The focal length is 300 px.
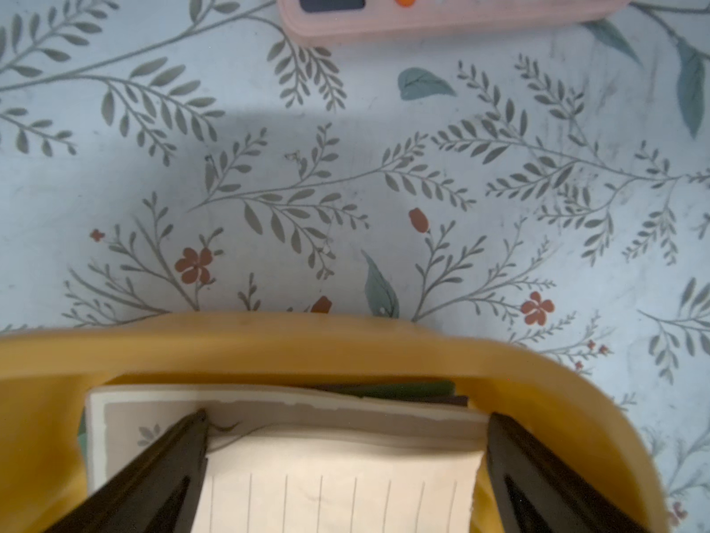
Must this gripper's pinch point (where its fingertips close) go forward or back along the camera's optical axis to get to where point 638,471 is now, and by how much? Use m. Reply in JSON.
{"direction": "back", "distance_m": 0.027}

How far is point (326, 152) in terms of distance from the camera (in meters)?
0.112

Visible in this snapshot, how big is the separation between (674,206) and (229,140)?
194 mm

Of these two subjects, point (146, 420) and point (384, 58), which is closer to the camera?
point (146, 420)

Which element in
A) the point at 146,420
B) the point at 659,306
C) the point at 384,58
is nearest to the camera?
the point at 146,420

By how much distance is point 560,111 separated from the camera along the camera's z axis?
0.409 feet

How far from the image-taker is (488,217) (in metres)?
0.124

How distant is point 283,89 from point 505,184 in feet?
0.308

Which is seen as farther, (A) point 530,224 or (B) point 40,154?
(A) point 530,224

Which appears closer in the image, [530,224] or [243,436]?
[243,436]

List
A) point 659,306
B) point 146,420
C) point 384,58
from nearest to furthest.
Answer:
point 146,420, point 384,58, point 659,306

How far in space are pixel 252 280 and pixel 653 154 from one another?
0.180m

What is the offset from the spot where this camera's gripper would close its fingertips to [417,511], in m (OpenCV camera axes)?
(0.022, 0.028, 0.007)

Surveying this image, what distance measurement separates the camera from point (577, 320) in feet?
0.443

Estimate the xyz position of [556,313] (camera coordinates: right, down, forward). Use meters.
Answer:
(0.089, 0.019, 0.133)

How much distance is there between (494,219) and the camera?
0.124 meters

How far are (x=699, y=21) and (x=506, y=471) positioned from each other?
193 millimetres

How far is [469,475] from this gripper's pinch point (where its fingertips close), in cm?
4.3

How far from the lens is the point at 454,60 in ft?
0.380

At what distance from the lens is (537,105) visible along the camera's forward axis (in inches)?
4.83

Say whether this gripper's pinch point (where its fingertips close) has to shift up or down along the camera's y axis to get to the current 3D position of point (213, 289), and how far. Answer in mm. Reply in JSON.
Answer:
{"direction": "up", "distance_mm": 41}

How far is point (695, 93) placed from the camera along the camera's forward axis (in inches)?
5.27

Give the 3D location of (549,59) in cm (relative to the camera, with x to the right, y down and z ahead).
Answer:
(8.0, -7.9, 12.2)

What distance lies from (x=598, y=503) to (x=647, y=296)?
0.116 metres

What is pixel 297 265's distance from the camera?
11.4cm

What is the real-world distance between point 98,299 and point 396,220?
0.364 feet

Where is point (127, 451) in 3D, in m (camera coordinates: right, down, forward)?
(-0.065, 0.049, 0.085)
